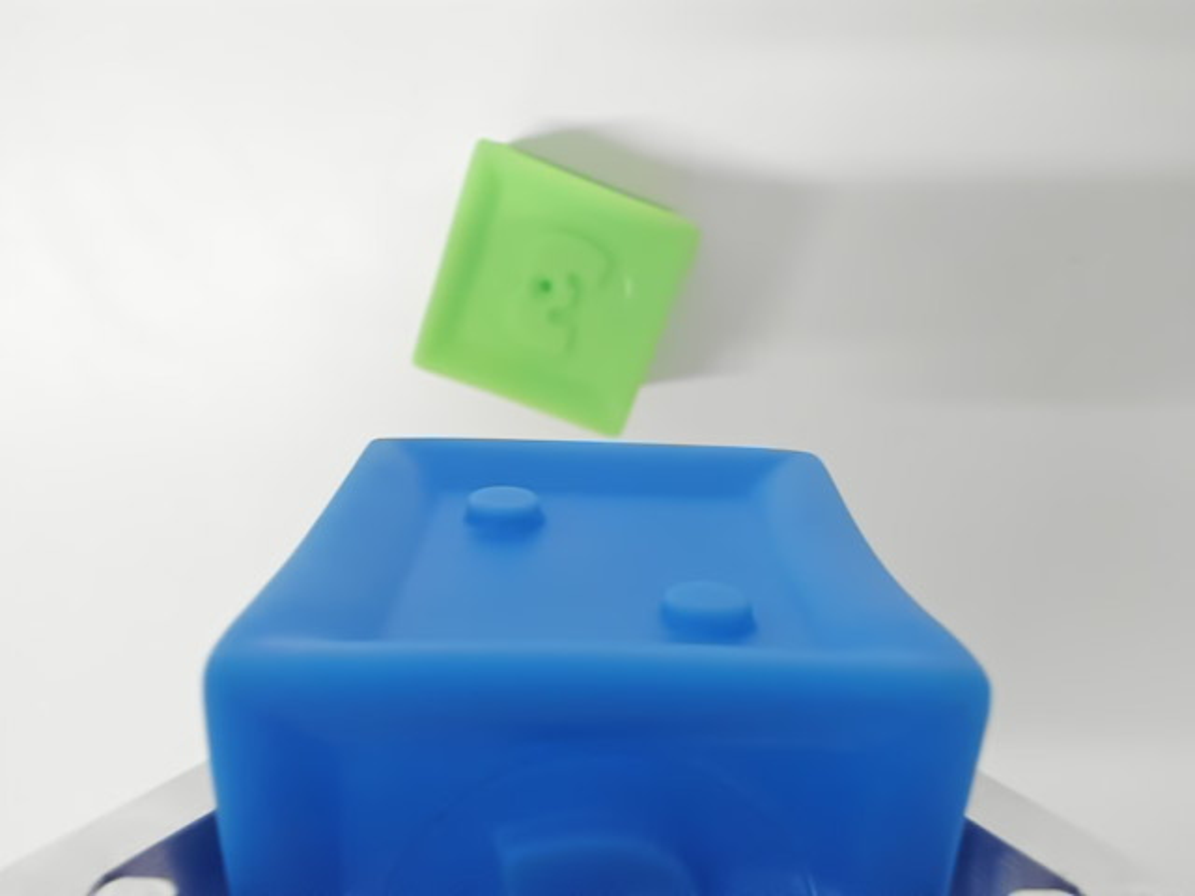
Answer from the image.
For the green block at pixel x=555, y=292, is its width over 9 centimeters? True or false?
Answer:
false
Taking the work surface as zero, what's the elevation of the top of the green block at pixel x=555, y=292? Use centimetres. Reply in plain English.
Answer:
It reaches 5.2 centimeters.
